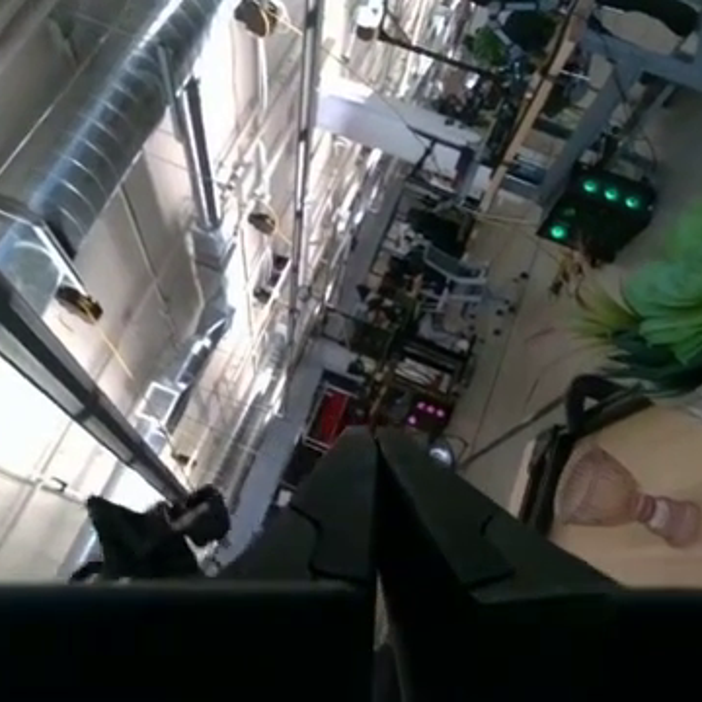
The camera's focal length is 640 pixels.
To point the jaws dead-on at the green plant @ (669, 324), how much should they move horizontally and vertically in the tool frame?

15.5 centimetres right, 3.8 centimetres down

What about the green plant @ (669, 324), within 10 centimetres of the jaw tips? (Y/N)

N

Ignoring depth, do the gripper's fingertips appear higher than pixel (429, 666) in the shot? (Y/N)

Y

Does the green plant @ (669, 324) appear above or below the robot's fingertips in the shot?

above

